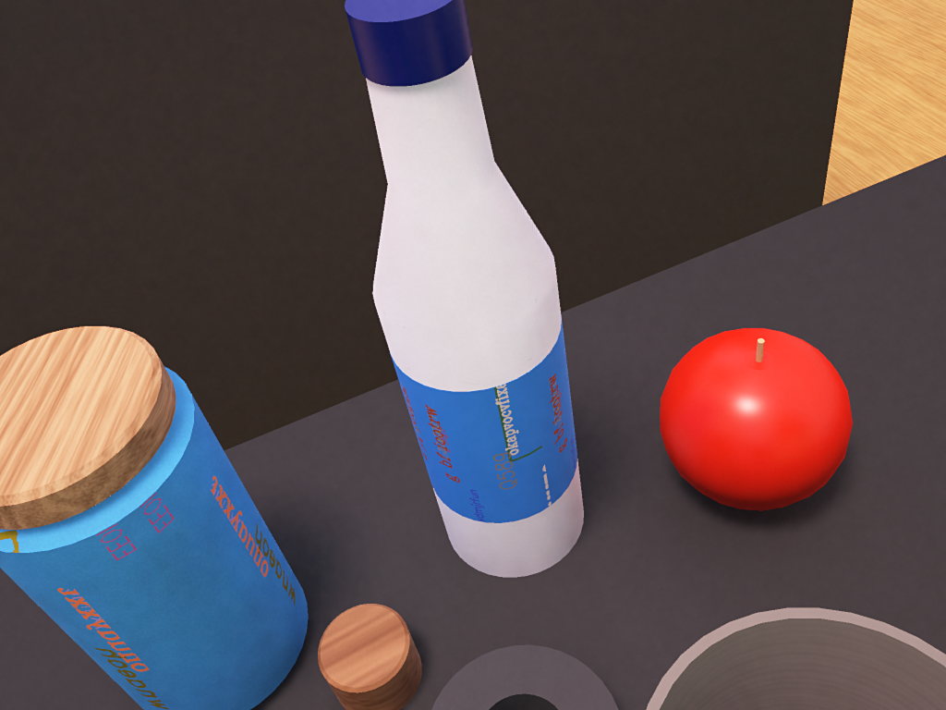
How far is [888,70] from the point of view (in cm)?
187.3

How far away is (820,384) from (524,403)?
0.390ft

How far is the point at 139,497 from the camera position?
0.25 metres

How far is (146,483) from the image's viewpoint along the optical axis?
25.4cm

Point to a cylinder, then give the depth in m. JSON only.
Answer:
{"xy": [369, 658], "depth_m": 0.319}

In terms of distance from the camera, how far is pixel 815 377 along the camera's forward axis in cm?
33.0

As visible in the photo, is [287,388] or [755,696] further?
[287,388]

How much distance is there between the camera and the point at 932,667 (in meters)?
0.22

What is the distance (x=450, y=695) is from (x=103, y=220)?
553 millimetres

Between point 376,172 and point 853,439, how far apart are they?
519 millimetres

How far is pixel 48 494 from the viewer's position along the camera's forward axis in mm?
235

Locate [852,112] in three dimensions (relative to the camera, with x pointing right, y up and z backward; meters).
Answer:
(0.769, 0.492, -1.787)

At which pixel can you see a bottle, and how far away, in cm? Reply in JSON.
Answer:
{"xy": [467, 299], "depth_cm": 26.0}

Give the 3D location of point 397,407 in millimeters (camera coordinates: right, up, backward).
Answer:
(-38, -26, -439)

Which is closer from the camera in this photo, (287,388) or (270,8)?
(270,8)

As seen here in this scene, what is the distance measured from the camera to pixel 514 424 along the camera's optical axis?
296 millimetres

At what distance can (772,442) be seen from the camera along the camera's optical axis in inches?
12.66

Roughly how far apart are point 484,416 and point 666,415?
9.6 cm
